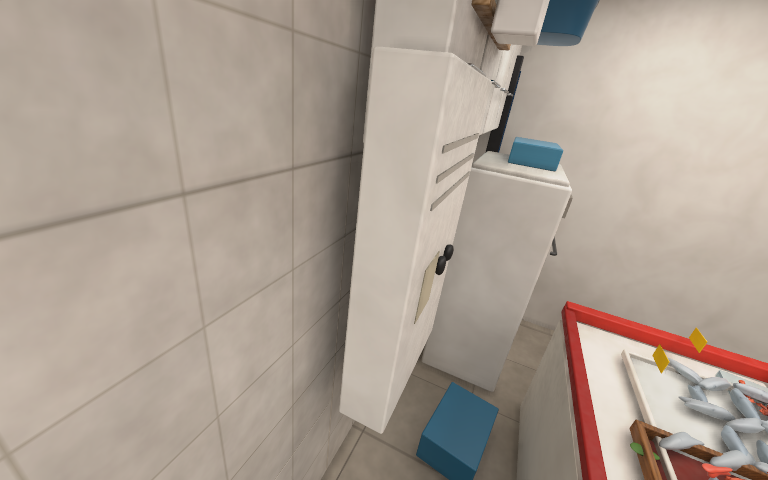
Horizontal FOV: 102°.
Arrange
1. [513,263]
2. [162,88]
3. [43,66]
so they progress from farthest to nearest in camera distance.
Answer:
1. [513,263]
2. [162,88]
3. [43,66]

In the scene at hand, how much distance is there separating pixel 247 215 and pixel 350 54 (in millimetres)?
551

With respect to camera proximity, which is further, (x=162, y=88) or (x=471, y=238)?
(x=471, y=238)

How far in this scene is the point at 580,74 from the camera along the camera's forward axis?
8.064 feet

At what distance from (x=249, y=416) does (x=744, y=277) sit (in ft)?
11.788

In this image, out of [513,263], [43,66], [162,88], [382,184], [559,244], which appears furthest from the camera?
[559,244]

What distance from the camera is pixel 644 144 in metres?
2.445

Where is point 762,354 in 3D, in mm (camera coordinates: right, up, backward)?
(3129, -947, -2600)

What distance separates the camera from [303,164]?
2.756 feet

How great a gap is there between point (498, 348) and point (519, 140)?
4.838ft

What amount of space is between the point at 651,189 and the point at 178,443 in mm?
3295

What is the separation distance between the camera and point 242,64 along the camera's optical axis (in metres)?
0.590

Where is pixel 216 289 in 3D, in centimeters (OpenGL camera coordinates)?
(-36.5, -10.8, -68.6)

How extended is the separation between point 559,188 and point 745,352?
2.547m

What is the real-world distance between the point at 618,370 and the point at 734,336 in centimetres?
203.7

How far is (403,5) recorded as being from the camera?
79.9cm

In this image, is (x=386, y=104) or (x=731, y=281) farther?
(x=731, y=281)

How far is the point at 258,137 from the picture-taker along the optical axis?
2.211 feet

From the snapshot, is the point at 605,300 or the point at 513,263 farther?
the point at 605,300

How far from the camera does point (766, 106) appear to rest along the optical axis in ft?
6.945

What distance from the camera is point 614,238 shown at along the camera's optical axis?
9.015 feet

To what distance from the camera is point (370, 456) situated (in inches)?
75.43

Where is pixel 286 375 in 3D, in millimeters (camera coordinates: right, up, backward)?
(-334, -464, -1077)
